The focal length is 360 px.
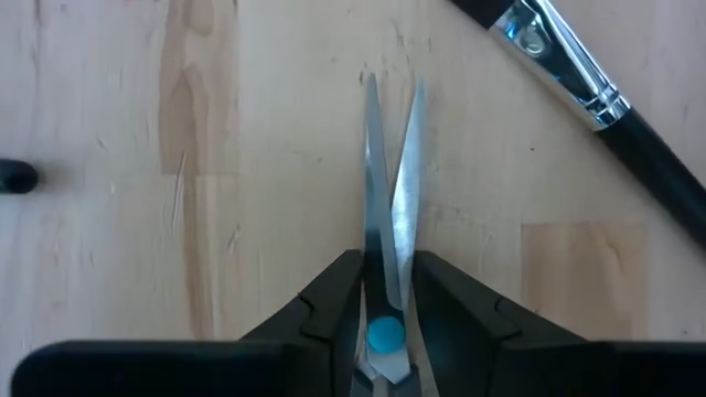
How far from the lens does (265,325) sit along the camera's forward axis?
6.2cm

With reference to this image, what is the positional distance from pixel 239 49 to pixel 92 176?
0.053 m

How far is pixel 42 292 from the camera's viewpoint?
0.097 meters

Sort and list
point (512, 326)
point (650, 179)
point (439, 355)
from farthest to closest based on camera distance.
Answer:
point (650, 179) > point (439, 355) > point (512, 326)

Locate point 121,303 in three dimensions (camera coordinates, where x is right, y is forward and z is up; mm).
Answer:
(-65, 98, -28)

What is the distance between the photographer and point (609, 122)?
10.4cm

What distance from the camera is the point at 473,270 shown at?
10.6 centimetres

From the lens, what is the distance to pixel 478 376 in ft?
0.210

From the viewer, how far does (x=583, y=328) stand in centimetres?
11.0

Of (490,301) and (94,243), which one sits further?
(94,243)

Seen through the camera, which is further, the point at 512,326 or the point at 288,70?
the point at 288,70

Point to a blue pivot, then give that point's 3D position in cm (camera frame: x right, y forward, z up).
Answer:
(386,334), at (0.9, 9.9, -3.7)

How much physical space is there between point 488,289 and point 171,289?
0.083 meters

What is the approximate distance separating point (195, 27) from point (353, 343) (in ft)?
0.309

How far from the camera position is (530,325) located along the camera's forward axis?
0.203ft

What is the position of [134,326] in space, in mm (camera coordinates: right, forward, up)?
(-62, 99, -35)

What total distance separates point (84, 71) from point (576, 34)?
0.456 ft

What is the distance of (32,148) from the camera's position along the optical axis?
95 mm
